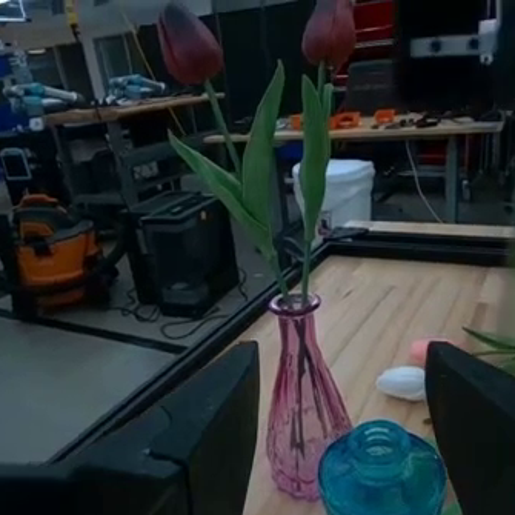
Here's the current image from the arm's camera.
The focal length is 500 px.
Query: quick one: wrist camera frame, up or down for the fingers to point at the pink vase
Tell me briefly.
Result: In the picture, down.
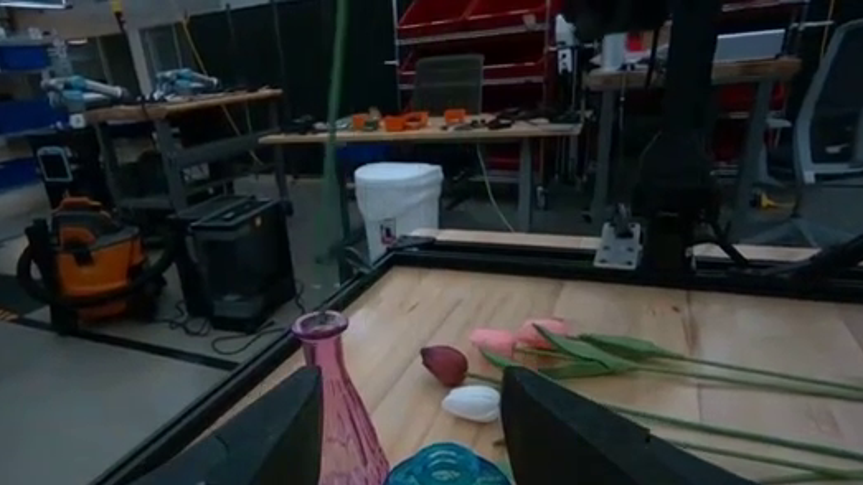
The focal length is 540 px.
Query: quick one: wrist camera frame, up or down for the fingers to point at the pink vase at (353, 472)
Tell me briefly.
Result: In the picture, down.
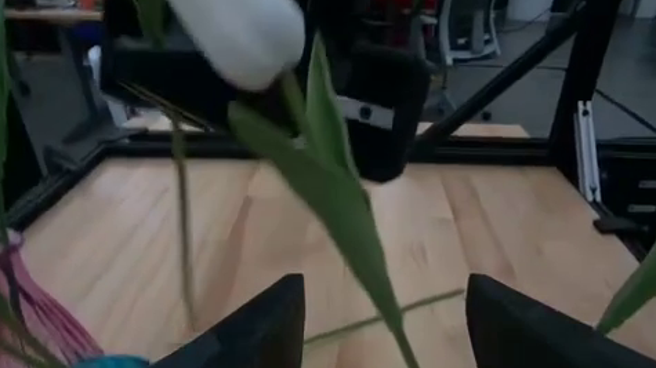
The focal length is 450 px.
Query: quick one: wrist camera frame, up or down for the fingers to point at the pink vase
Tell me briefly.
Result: In the picture, down.
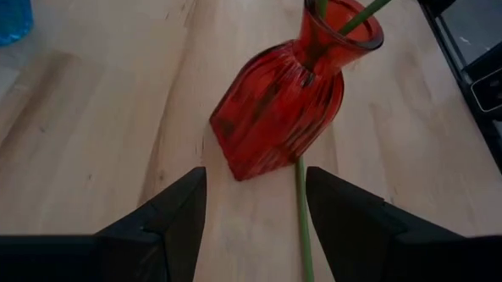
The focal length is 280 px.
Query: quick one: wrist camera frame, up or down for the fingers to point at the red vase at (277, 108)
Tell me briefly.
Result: In the picture, up.
